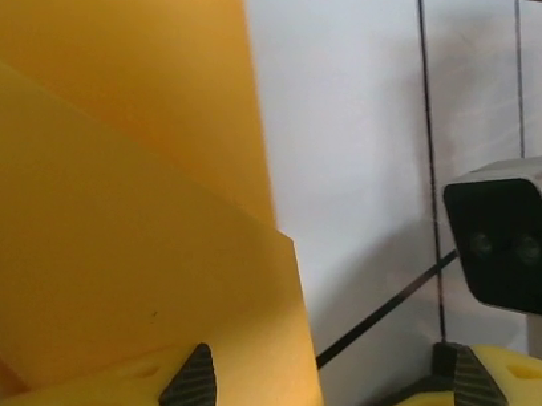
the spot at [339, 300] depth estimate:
0.144 m
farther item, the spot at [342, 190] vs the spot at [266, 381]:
the spot at [342, 190]
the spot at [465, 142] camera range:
0.199 m
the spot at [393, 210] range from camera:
0.162 m
